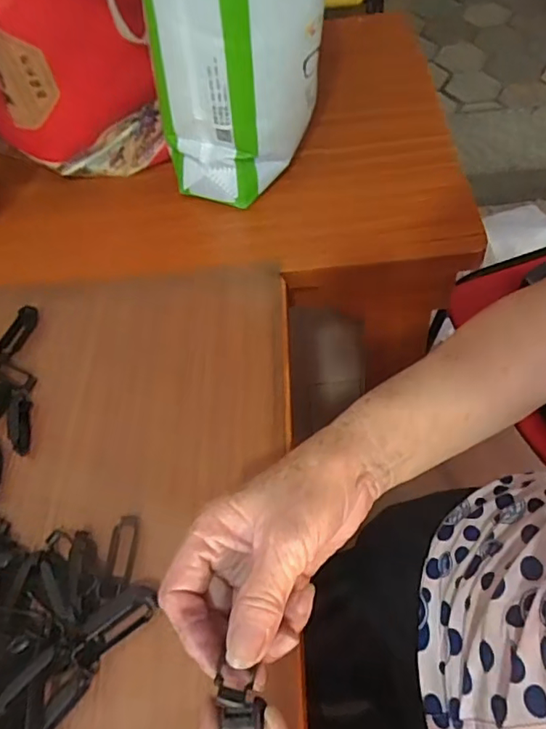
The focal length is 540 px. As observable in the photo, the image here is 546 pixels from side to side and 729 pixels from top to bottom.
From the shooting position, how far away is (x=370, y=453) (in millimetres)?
292

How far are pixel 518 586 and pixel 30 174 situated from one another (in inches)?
26.31

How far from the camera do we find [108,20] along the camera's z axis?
494 mm

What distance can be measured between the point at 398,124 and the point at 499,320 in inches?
15.43

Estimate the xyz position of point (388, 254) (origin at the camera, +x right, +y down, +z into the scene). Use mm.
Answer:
(116, -110, 527)

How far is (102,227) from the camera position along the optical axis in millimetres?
607

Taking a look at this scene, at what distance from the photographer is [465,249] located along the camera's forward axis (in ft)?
1.696

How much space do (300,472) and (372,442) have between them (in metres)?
0.049

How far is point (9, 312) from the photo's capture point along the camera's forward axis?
20.72 inches

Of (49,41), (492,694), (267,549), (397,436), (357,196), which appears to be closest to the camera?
(267,549)

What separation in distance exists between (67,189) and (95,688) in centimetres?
52.0

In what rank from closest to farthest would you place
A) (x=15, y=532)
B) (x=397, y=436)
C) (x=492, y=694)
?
(x=397, y=436), (x=492, y=694), (x=15, y=532)

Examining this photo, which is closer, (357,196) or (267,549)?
(267,549)

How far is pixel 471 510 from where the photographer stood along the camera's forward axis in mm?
454

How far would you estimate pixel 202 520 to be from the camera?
26.9 cm

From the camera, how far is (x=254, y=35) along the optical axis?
44.2cm

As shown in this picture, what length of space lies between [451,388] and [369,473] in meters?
0.074

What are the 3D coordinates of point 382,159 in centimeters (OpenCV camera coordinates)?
(12.9, -23.8, 61.4)

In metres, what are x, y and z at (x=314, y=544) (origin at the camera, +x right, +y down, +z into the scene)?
(0.020, 0.084, 0.254)

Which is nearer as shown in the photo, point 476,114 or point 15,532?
point 15,532

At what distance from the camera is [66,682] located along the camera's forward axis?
0.348m

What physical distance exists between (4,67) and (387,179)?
1.277 feet
